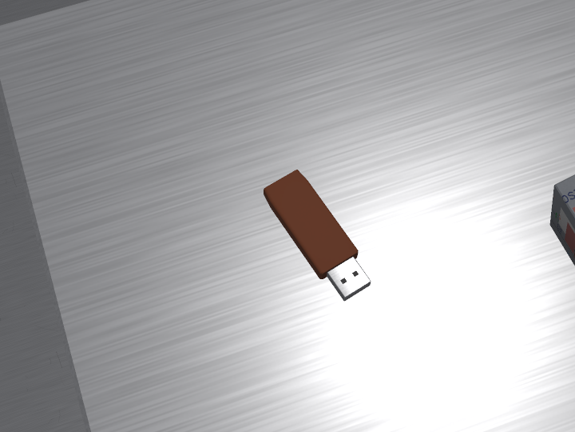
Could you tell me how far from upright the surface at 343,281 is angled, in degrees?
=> 90°
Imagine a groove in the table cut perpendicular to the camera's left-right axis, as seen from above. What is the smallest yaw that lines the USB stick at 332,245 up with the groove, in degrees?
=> 32°
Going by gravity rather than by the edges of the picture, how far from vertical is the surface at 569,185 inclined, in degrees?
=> 75°
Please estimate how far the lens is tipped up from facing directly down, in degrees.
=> 24°
